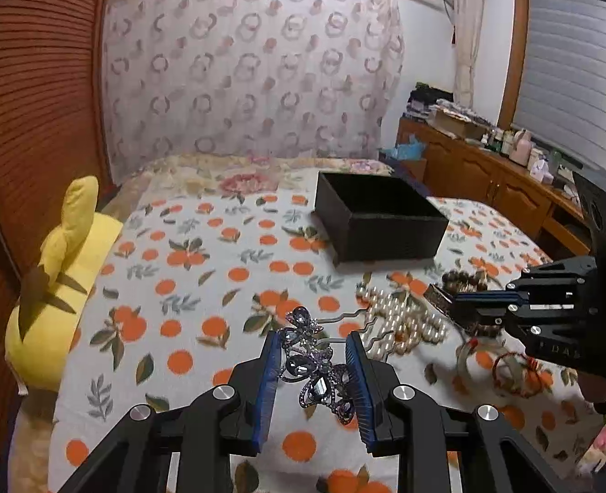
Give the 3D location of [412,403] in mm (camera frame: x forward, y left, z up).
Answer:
(69, -32, -46)

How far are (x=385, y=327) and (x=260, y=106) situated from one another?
2067mm

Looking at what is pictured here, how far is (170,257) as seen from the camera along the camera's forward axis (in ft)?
0.937

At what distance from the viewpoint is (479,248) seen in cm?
36.7

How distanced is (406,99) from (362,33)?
0.712 metres

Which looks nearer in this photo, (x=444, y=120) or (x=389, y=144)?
(x=444, y=120)

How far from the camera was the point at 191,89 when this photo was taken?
1702 mm

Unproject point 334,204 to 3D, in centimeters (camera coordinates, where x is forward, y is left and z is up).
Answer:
(31.7, -3.5, 4.8)

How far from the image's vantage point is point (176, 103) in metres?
1.730

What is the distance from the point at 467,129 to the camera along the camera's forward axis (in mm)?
1562

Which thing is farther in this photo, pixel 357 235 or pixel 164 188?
pixel 164 188

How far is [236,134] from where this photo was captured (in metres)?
1.993

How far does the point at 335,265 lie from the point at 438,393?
0.168 meters

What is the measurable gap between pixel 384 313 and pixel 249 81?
81.16 inches

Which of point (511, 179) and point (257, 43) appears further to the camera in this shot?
point (257, 43)

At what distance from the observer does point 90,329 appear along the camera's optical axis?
19.2 centimetres

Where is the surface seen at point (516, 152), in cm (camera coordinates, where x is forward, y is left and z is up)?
(136.8, -137.2, 65.2)

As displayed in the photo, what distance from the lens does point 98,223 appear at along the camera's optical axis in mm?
467

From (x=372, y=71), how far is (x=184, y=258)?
7.371ft

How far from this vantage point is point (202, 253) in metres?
0.296

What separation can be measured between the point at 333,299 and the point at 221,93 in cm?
202.9

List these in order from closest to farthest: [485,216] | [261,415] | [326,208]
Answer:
[261,415]
[326,208]
[485,216]

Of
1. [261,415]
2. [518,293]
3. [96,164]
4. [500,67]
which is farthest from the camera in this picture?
[500,67]
